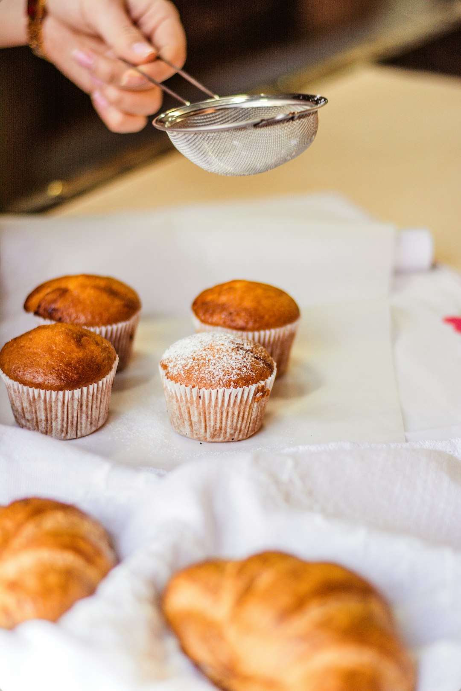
1. In the actual world, the sieve metal rim located at x=240, y=103 is how far from the muffin located at x=216, y=386 in cm? Answer in a sentence.
The straight-line distance between the sieve metal rim located at x=240, y=103 and the muffin located at x=216, y=386 is 17.8 cm.
2. How wide does the hand have to open to take the muffin located at x=216, y=386 in cm? Answer in a sentence.
A gripper closing on the muffin located at x=216, y=386 needs an opening of about 6.3 cm.
3. From this vantage point, how far off is the fine mesh sieve in cm? Answer in a sentence.
The range from the camera to the fine mesh sieve is 61.9 cm.
